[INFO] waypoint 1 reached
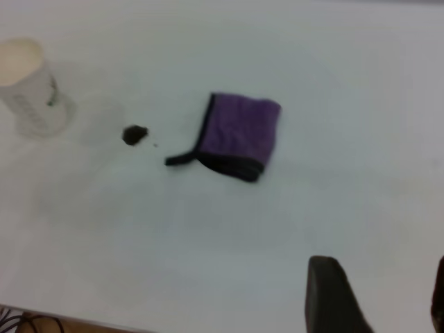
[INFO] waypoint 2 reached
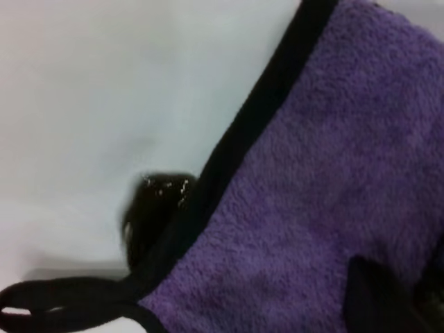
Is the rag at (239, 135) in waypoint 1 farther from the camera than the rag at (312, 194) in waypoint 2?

Yes.

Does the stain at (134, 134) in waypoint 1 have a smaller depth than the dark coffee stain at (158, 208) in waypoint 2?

No.

